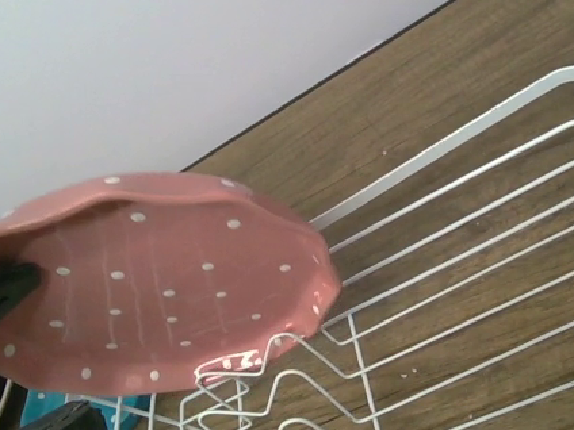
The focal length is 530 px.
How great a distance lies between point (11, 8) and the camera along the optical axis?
591mm

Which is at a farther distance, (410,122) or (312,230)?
(410,122)

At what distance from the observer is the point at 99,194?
214 mm

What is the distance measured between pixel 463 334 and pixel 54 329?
25.4 cm

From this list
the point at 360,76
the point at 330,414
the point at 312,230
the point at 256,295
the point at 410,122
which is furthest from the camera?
the point at 360,76

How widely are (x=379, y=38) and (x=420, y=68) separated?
119mm

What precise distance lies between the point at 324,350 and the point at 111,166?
0.459 meters

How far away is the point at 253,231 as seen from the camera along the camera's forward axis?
0.261 meters

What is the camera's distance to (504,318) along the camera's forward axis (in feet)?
1.120

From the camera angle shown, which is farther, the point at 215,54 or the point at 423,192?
the point at 215,54

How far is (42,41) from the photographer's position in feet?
2.026

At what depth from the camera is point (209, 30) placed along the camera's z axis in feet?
2.043

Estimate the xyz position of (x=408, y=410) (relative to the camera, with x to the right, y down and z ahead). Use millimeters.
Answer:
(82, 133, 346)

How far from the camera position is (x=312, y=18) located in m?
0.622

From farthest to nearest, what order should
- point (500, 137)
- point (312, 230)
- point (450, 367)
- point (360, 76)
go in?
point (360, 76) > point (500, 137) > point (450, 367) > point (312, 230)

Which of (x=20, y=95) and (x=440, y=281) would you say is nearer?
(x=440, y=281)

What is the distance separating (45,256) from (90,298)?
42 millimetres

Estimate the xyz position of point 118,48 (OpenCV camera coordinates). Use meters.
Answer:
(-0.189, -0.188, 0.630)

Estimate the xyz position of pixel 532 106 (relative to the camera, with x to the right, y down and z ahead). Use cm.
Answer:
(20.6, -9.2, 42.8)

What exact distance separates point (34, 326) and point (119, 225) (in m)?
0.088

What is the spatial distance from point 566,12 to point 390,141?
19.8 cm

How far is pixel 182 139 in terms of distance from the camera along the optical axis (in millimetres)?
727

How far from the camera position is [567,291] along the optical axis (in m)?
0.325
